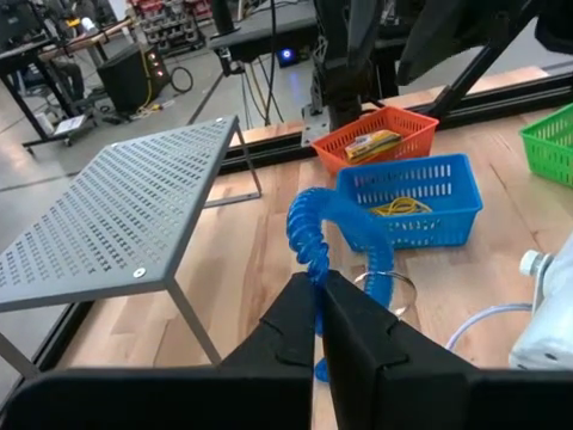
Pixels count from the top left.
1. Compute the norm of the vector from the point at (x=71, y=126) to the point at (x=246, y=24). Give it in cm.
Straight line: 372.6 centimeters.
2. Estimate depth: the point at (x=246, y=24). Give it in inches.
Its depth is about 42.5 inches.
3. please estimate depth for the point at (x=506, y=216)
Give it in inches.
Around 17.2 inches.
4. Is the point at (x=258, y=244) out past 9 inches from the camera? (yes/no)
yes
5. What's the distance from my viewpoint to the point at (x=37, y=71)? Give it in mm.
It's about 3890 millimeters away.
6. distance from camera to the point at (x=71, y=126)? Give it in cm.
The depth is 407.0 centimeters.
